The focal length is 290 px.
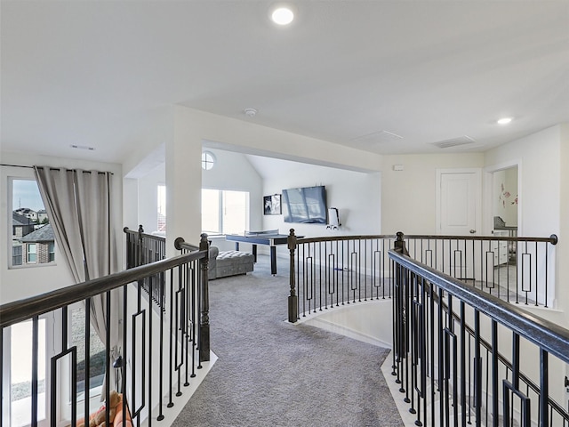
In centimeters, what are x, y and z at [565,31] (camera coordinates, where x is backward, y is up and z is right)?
(-179, 110, 171)

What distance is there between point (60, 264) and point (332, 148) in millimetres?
5100

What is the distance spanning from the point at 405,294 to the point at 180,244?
201 cm

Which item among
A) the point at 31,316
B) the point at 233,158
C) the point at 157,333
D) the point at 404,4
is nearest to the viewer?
the point at 31,316

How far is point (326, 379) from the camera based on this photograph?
2061mm

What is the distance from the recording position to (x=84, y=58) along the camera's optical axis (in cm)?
205

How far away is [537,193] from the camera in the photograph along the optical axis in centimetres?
391

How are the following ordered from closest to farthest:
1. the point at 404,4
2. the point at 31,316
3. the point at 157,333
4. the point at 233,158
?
the point at 31,316 < the point at 404,4 < the point at 157,333 < the point at 233,158

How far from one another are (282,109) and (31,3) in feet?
6.65

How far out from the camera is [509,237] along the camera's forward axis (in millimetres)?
3674

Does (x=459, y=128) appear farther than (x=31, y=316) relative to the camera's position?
Yes

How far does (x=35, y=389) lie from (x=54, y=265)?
5.39 metres

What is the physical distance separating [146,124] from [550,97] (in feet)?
13.8

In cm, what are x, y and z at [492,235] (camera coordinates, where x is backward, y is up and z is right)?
(-504, -37, 355)

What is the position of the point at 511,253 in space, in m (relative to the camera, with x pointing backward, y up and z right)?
(-6.75, -0.91, 5.21)

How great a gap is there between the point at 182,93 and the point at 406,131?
9.21 ft

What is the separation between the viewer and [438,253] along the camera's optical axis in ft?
17.0

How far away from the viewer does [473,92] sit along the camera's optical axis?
8.70ft

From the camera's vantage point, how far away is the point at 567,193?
3.56 metres

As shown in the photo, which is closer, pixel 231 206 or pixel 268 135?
pixel 268 135

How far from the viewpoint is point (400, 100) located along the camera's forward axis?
9.37ft

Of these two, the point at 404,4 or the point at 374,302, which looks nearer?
the point at 404,4

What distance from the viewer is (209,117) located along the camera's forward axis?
3.19 m
